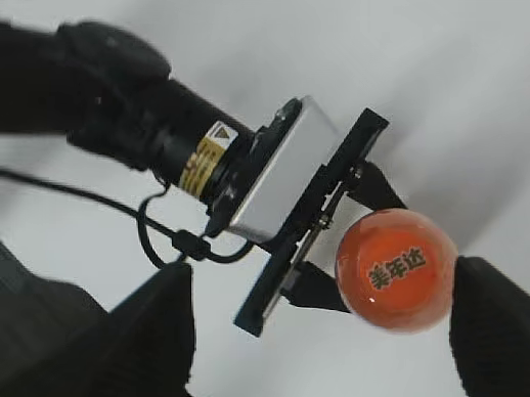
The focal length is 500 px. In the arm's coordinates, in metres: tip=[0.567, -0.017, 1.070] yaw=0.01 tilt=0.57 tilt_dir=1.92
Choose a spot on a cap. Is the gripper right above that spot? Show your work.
Cap: at (396, 269)
Spot straight below the gripper: (359, 280)
Error right in the picture ~ 0.014 m
Error up in the picture ~ 0.005 m
Picture right, in the arm's axes = (cos(yaw), sin(yaw)) = (cos(0.01), sin(0.01)) = (1.000, 0.010)
Picture up, in the arm's axes = (-sin(yaw), cos(yaw)) = (-0.010, 1.000)
Move = error right * picture right + error up * picture up = 0.014 * (1.000, 0.010) + 0.005 * (-0.010, 1.000) = (0.014, 0.005) m
Goal = tip + move = (0.567, -0.017) + (0.014, 0.005) = (0.581, -0.012) m
Distance to move = sqrt(0.014**2 + 0.005**2) = 0.015 m
Lined up (within 0.02 m)? 0.015 < 0.02, so yes
